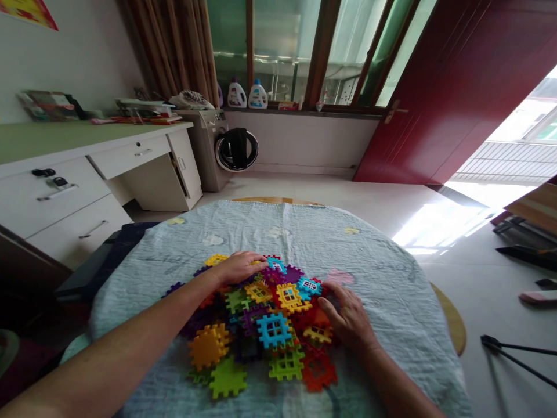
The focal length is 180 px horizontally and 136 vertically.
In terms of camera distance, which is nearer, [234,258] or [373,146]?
[234,258]

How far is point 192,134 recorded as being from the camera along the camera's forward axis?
1272mm

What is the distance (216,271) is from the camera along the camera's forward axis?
0.34 metres

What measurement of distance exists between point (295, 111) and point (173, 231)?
2.04 metres

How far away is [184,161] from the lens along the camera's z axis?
116.3 cm

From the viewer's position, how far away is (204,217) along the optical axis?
638mm

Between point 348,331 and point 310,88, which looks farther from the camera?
point 310,88

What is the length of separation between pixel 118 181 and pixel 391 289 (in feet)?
5.31

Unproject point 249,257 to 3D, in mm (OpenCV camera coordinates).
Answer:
(-65, 141, 401)

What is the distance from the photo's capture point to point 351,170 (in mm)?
2429

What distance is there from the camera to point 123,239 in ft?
1.76

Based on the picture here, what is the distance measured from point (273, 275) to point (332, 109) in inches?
89.40

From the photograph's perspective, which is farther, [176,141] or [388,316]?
[176,141]

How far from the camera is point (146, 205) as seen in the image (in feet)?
4.47

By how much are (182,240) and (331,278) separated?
1.452 feet

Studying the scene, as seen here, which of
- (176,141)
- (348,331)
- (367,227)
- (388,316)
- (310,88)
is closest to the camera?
(348,331)

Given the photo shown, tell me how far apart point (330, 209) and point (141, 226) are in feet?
2.29

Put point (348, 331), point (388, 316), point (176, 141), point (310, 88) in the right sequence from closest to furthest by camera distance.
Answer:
point (348, 331), point (388, 316), point (176, 141), point (310, 88)

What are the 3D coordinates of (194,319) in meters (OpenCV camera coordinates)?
(-0.158, 0.276, 0.340)

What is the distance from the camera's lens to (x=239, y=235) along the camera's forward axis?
57.4cm

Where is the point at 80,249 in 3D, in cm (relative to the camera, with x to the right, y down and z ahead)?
(-64.9, 17.8, 57.9)

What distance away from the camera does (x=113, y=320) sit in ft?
1.09

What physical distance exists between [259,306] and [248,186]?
1768mm
